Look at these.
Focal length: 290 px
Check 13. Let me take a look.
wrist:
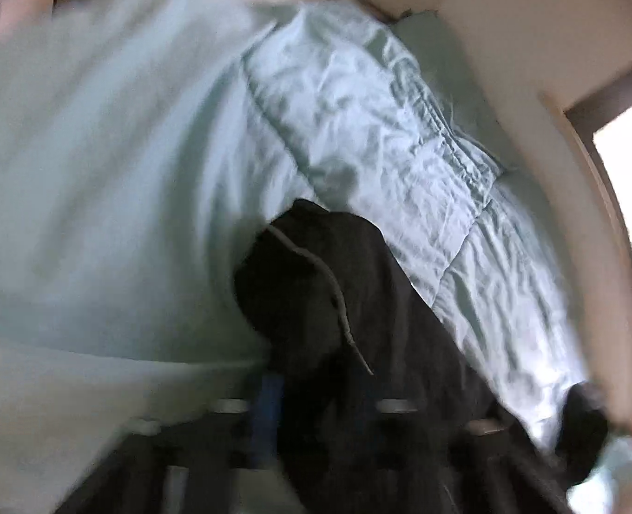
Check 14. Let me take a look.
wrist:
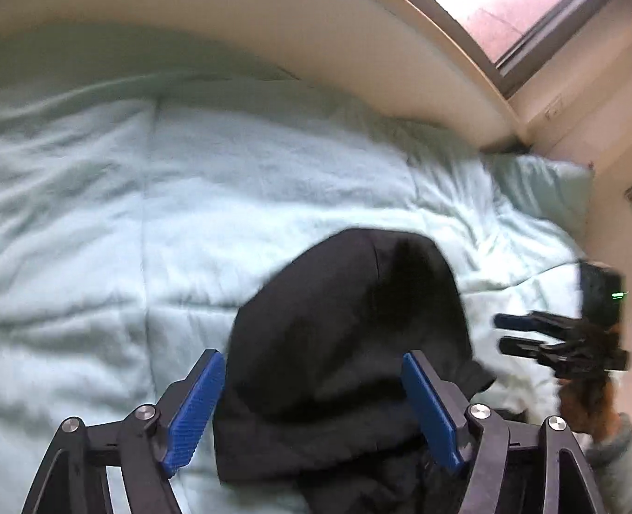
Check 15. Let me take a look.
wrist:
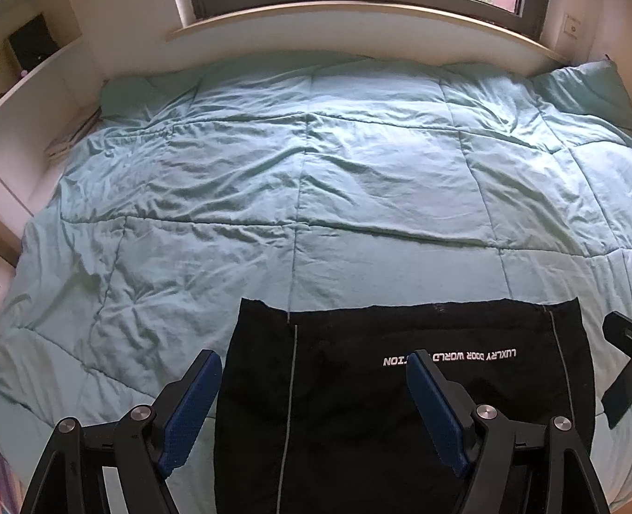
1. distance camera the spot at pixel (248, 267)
47.7cm.
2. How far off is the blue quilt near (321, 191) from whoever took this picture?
55.0cm.
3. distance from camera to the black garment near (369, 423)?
27.7cm.
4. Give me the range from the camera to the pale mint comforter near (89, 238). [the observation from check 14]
14.8cm.
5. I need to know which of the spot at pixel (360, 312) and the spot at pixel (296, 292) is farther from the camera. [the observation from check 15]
The spot at pixel (296, 292).
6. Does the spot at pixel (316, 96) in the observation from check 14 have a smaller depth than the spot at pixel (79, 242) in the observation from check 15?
Yes.
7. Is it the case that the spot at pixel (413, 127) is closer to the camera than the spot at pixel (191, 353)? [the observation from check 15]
No.
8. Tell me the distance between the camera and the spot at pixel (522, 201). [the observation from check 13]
41.3cm.
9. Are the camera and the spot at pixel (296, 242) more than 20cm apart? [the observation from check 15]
Yes.
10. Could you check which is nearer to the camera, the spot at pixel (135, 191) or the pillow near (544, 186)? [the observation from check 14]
The spot at pixel (135, 191).
